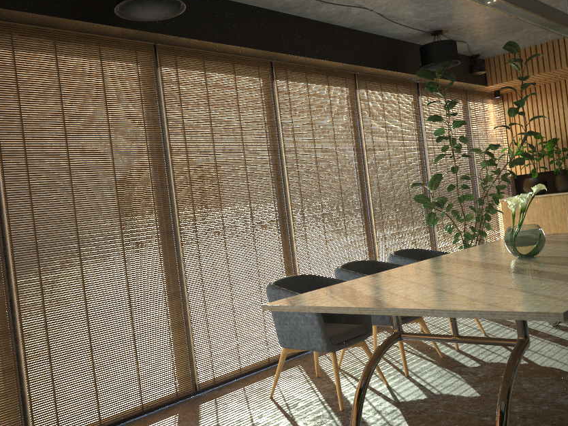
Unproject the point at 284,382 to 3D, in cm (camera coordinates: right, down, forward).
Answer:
(0, 149, 532)

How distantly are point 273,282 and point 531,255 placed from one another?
6.53 ft

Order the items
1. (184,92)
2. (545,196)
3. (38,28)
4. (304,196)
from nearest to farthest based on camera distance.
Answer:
(38,28), (184,92), (304,196), (545,196)

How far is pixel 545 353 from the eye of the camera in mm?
5263

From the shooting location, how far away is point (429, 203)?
8.01 metres

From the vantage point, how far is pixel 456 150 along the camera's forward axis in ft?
26.8

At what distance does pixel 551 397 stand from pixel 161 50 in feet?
13.5

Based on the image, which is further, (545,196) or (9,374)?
(545,196)

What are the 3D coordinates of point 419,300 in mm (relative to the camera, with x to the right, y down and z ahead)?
(732, 474, 3277)

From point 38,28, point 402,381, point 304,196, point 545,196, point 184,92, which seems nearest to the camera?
point 38,28

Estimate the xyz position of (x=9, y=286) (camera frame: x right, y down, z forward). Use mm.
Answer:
(-1899, 512, 4164)

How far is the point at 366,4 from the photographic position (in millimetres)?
6171

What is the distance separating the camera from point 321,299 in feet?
12.2

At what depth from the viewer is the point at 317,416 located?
4.34m

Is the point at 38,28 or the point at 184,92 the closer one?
the point at 38,28

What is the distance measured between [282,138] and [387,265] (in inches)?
67.2

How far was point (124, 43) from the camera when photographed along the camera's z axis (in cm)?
498

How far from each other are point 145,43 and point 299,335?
2.77m

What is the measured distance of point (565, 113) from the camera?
32.2 ft

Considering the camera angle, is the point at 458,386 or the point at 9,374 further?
the point at 458,386

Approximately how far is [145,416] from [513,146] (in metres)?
8.05

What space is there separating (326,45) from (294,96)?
683 millimetres

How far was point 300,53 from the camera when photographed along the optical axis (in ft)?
20.5
